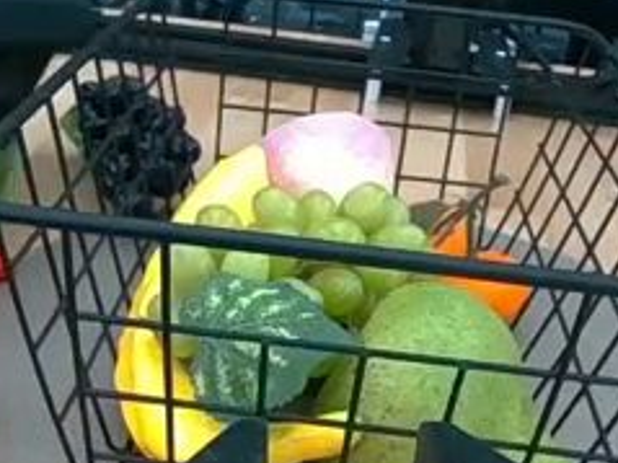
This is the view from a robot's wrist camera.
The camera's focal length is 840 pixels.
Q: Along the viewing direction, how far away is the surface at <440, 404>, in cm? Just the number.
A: 25.8
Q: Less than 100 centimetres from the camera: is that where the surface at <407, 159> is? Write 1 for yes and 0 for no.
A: 1
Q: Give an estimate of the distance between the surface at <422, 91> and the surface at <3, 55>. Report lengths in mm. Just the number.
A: 366
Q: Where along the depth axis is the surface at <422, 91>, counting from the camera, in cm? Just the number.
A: 70.2
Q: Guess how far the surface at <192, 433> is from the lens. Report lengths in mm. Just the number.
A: 269
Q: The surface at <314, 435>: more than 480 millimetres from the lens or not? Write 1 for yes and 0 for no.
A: 0
